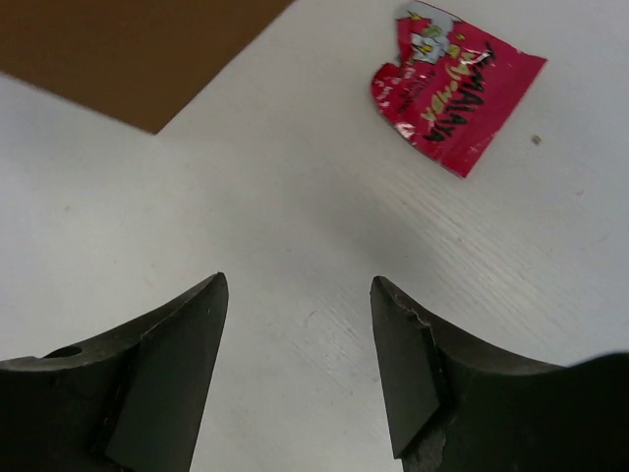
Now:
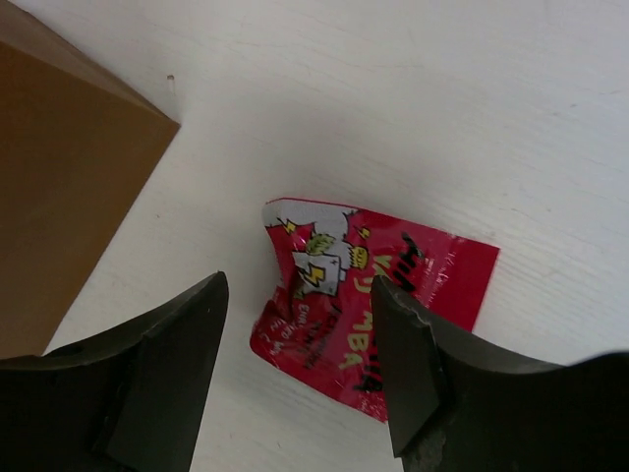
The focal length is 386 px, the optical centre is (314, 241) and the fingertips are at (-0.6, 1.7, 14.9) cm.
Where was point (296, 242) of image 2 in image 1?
[416, 28]
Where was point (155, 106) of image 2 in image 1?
out of view
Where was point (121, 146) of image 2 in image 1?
out of view
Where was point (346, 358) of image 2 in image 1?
[427, 111]
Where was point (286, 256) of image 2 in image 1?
[406, 38]
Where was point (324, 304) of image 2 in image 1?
[425, 69]
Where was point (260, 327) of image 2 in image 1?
[379, 75]
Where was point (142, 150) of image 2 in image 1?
out of view
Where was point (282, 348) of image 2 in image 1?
[391, 91]
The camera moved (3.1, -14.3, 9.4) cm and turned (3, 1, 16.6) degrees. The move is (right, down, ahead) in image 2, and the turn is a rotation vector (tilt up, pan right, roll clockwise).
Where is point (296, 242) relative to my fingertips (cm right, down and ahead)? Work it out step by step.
In image 1: (416, 28)
Lens distortion: small
Without the rotation = (416, 28) rotated by (-3, -1, -16.6) degrees = (346, 36)
Disparity in y = 36 - 242 = -206 px
Pixels from centre = 36 - 241 = -205 px
Depth = (focal length * move down - pixels from centre * move ahead) / disparity = (386 * (-14.3) - (-205) * 9.4) / (-206) = (-5519.8 - (-1927)) / (-206) = -3592.8 / (-206) = 17.4 cm
Right of the camera = (x - centre x) * depth / focal length = (296 - 314) * 17.4 / 386 = -0.8 cm
Down from the camera = (y - centre y) * depth / focal length = (242 - 241) * 17.4 / 386 = 0.0 cm
From the fingertips = (right, down, depth) - fingertips = (-0.8, 0.0, 17.4) - (-0.6, 1.7, 14.9) = (-0.2, -1.7, 2.5) cm
Between the fingers? no
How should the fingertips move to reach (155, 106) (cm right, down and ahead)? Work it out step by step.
In image 1: out of view, so can't triangulate
Depth: about 19.0 cm
Right of the camera = (x - centre x) * depth / focal length = (155 - 314) * 19.0 / 386 = -7.8 cm
Down from the camera = (y - centre y) * depth / focal length = (106 - 241) * 19.0 / 386 = -6.6 cm
From the fingertips = (right, down, depth) - fingertips = (-7.8, -6.6, 19.0) - (-0.6, 1.7, 14.9) = (-7.2, -8.3, 4.1) cm
Between the fingers? no
